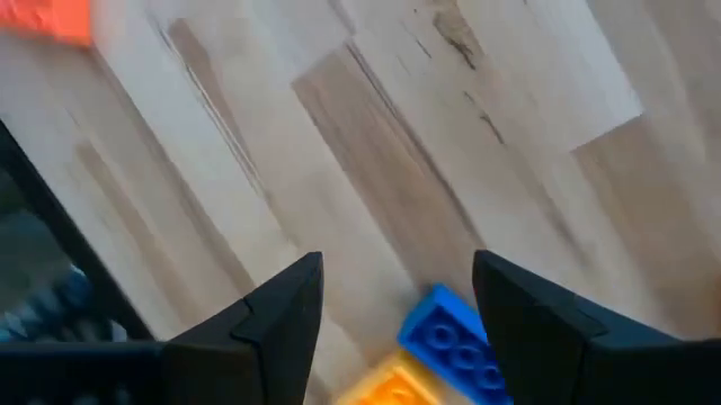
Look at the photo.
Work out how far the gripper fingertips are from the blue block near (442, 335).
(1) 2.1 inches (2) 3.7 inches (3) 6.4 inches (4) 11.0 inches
2
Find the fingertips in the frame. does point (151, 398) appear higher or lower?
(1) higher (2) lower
2
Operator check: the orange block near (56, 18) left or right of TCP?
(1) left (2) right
1
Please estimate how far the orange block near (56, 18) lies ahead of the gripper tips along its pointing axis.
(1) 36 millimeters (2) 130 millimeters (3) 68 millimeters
2
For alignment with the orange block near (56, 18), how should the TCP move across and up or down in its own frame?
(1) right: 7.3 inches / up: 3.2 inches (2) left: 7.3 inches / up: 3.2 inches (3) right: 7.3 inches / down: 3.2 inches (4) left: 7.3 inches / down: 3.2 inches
2
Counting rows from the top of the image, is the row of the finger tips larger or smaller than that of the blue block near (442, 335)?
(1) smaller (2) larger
1
